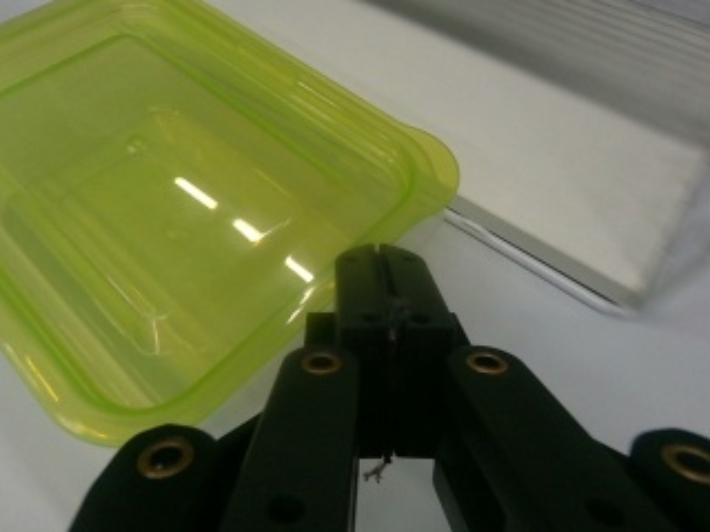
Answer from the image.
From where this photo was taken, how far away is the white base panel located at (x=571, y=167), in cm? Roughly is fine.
18
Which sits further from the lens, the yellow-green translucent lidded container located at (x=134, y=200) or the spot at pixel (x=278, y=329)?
yellow-green translucent lidded container located at (x=134, y=200)
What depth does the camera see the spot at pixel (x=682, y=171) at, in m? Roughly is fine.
0.18
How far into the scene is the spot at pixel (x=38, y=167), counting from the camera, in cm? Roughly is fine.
18
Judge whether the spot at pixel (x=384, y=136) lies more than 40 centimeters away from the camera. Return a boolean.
False
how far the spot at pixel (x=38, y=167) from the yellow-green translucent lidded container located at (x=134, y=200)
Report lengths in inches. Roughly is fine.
2
